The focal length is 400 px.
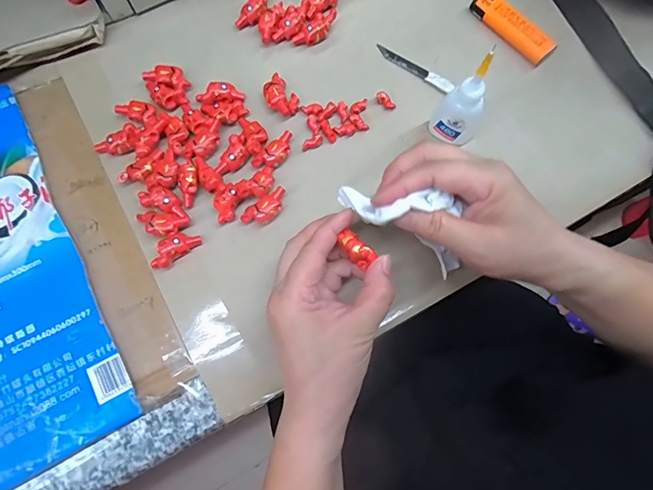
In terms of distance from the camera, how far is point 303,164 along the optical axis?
32.7 cm

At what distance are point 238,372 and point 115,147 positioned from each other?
197mm

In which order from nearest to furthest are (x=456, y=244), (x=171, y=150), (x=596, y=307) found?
(x=456, y=244) < (x=596, y=307) < (x=171, y=150)

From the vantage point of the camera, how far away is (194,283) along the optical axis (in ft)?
0.978

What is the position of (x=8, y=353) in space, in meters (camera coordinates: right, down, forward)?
(-0.221, 0.075, 0.281)

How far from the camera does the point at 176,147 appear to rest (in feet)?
1.044

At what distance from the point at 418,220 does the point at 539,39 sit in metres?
0.220

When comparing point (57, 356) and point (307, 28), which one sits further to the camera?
point (307, 28)

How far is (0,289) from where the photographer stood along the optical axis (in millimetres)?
293

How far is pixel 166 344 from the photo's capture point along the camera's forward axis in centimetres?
28.8

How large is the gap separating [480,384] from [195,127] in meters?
0.303

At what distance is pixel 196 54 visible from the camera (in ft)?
1.169

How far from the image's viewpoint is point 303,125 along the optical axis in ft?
1.093

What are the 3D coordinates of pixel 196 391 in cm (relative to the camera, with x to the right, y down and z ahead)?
(-9.2, 10.3, 28.5)

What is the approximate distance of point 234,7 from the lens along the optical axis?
0.364 m

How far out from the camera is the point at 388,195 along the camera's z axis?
247 millimetres

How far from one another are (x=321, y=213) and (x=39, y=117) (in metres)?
0.246

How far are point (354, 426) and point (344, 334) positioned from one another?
10.0 cm

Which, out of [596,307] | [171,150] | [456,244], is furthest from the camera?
[171,150]

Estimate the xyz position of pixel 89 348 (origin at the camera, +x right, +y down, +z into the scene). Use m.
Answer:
(-0.166, 0.072, 0.283)

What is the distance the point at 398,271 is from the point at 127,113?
249 mm

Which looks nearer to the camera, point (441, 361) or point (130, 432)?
point (130, 432)
